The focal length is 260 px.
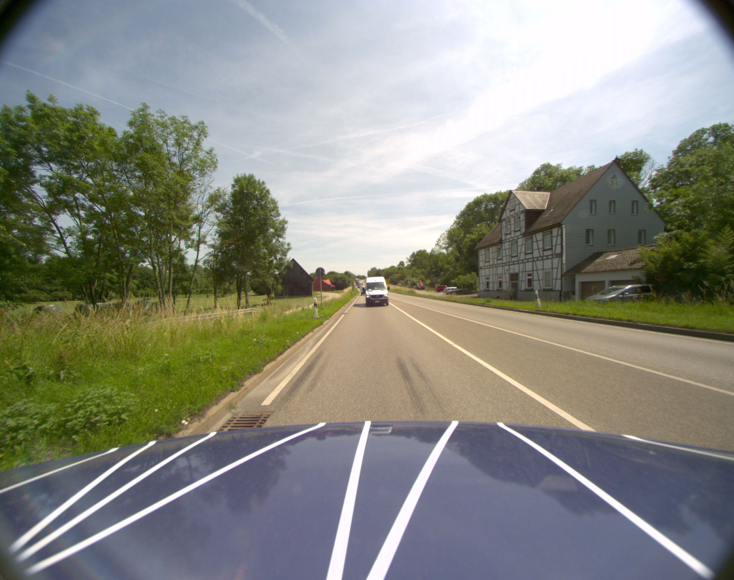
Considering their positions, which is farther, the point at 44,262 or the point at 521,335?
the point at 44,262

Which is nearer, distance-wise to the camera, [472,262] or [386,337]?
[386,337]

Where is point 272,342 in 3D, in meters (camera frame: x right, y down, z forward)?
(-2.71, 1.40, 7.25)

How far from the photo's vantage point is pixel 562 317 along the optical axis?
11163 millimetres

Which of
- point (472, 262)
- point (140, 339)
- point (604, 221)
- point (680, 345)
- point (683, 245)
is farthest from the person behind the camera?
point (472, 262)

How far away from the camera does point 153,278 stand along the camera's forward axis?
1722 centimetres

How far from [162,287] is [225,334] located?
1213cm

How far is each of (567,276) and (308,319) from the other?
2689 centimetres

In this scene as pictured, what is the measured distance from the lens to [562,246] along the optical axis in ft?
86.6

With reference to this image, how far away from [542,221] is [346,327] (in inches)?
1154

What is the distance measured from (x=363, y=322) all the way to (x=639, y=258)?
21860 millimetres

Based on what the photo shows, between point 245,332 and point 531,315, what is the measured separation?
43.7 feet

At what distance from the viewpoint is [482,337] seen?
811 cm

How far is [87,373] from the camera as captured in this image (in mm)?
3726

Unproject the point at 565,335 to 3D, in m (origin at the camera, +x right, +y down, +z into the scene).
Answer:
(6.12, 1.32, 8.00)

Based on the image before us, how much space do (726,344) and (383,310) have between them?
570 inches

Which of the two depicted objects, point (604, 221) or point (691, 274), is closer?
point (691, 274)

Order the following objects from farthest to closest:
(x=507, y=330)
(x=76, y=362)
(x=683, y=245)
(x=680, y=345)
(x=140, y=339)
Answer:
(x=683, y=245), (x=507, y=330), (x=680, y=345), (x=140, y=339), (x=76, y=362)

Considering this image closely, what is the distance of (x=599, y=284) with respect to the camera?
22976mm

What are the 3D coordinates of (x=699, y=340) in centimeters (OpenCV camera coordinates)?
(849, 122, 660)

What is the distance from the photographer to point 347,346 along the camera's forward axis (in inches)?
300

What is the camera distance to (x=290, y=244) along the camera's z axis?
1089 inches

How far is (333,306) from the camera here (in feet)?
67.7
